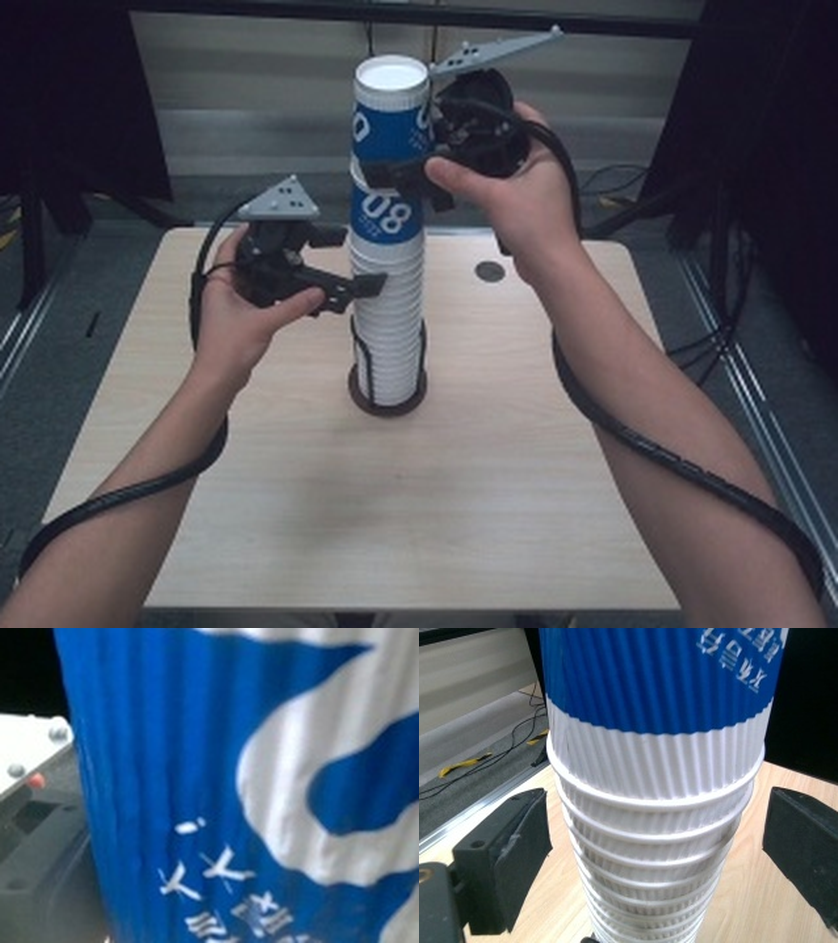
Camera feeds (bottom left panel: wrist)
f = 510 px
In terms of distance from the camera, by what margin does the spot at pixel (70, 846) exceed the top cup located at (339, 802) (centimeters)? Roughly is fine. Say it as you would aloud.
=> three centimetres
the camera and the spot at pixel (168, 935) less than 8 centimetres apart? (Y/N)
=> Y
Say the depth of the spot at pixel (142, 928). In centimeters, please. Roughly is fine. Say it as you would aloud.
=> seven centimetres
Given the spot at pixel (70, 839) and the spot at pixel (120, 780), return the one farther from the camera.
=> the spot at pixel (70, 839)
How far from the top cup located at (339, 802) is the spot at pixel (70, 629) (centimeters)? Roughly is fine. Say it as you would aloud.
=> three centimetres
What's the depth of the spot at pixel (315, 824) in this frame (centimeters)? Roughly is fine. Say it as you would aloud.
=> five centimetres
